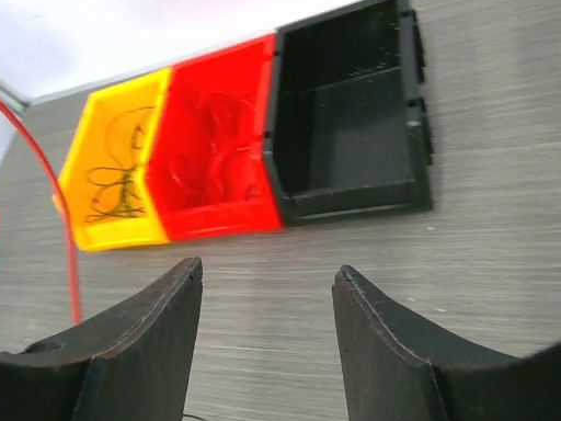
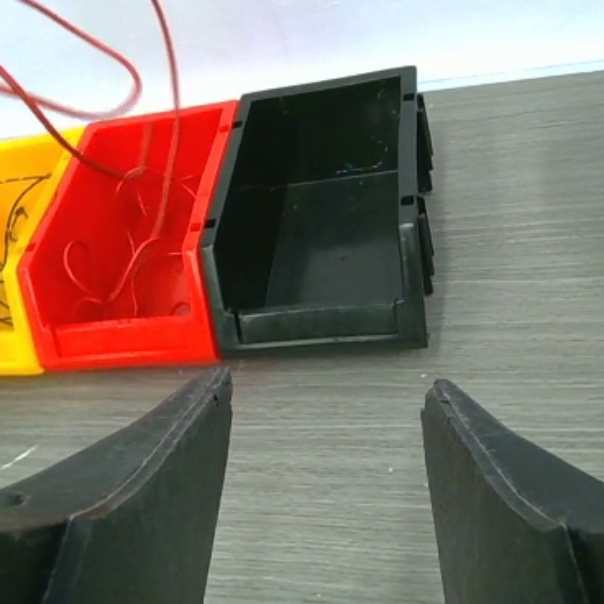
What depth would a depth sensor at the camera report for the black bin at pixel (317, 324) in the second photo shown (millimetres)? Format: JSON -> {"answer_mm": 351}
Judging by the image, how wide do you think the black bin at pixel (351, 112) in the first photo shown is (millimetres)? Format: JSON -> {"answer_mm": 119}
